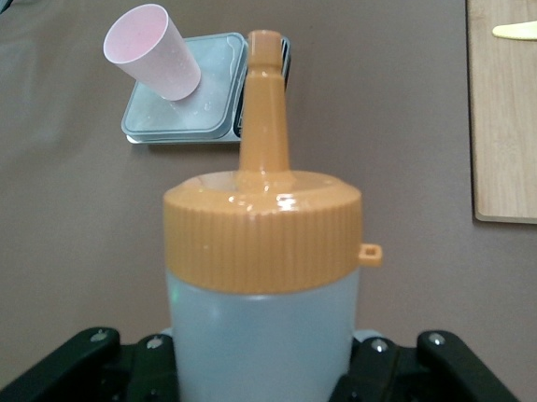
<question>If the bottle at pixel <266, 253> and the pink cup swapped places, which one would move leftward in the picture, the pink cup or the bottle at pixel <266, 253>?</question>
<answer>the bottle</answer>
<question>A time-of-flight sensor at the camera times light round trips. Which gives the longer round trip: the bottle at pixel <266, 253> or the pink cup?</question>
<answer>the pink cup</answer>
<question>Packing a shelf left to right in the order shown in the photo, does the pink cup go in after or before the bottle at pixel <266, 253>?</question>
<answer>before</answer>
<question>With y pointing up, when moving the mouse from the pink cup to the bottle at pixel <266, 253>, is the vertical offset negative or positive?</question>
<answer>negative</answer>
